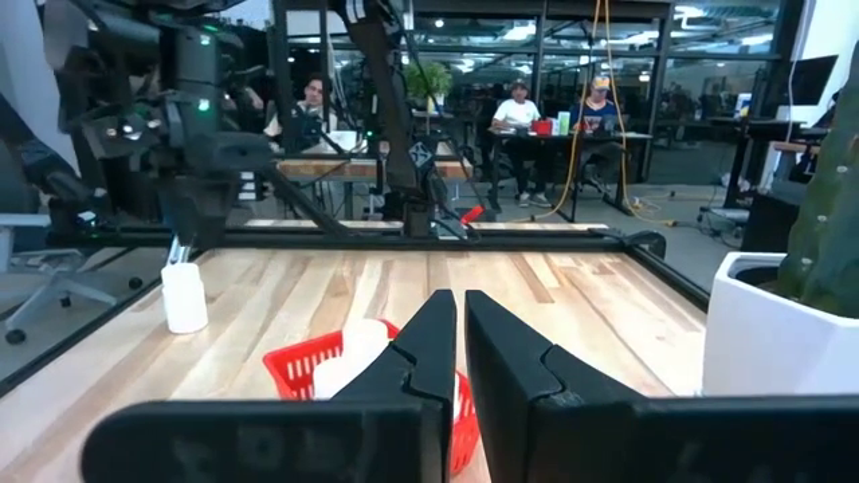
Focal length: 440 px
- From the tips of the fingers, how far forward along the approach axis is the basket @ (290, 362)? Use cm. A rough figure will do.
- Approximately 19 cm
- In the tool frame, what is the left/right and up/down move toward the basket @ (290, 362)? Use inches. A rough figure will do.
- 5 in to the left, 6 in down
